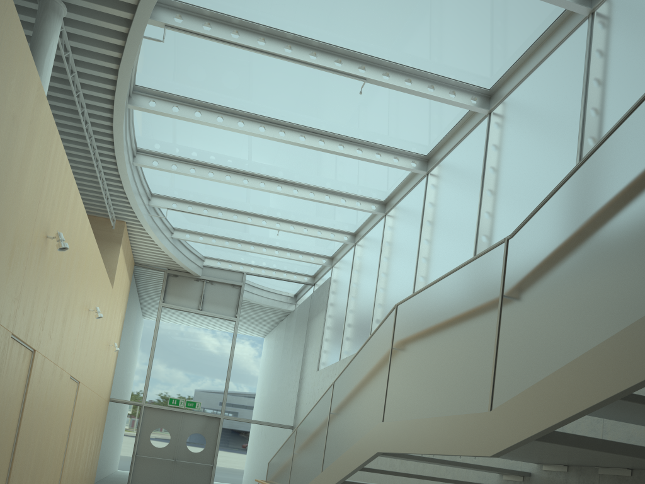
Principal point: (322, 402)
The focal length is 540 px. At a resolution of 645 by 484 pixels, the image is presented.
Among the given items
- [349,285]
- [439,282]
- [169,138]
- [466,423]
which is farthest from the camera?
[349,285]

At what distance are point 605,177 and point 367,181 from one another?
24.6ft

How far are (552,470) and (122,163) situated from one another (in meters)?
7.53

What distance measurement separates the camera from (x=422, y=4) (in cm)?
548

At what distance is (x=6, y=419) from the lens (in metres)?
5.26

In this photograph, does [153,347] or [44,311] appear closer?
[44,311]

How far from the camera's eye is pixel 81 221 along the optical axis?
6.90m

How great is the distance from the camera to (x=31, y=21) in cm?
545

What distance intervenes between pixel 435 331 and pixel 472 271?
1.67 feet

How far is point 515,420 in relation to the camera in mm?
2670

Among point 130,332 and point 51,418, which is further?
point 130,332

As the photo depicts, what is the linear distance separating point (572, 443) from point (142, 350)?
40.5ft

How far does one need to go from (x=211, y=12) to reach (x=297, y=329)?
9.26 metres

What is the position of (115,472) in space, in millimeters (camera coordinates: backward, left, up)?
(-13172, 5093, -1724)

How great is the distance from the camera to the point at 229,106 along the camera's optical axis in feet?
24.4

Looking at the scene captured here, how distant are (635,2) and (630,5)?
2.5 inches

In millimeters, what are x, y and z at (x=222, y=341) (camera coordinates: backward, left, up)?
(-14142, 2655, 1595)

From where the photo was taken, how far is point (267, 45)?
6.02m

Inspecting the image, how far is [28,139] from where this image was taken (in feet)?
14.6

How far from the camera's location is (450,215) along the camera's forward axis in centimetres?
742

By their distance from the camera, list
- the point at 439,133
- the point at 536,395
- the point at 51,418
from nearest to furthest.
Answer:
the point at 536,395
the point at 51,418
the point at 439,133

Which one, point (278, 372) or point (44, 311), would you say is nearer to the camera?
point (44, 311)

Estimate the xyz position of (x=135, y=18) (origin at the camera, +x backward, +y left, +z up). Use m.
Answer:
(-5.24, 1.83, 3.75)
